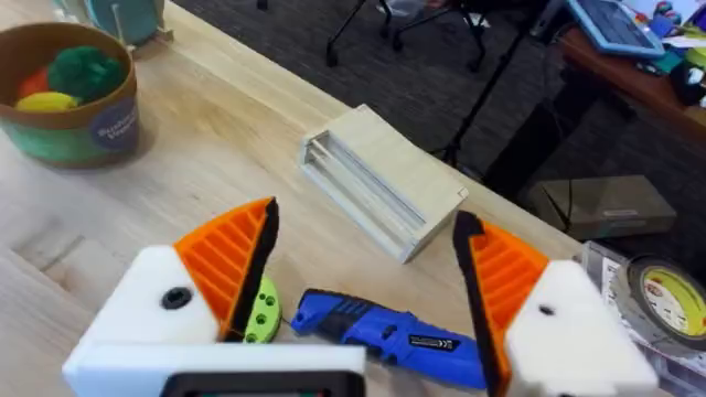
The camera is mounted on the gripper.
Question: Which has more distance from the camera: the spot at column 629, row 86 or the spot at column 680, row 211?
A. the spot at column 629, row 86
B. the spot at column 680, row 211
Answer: B

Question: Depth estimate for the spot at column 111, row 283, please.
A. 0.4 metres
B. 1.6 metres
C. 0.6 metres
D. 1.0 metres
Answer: A

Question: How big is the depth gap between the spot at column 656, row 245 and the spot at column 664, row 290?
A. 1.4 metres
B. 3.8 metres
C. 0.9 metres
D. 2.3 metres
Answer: A

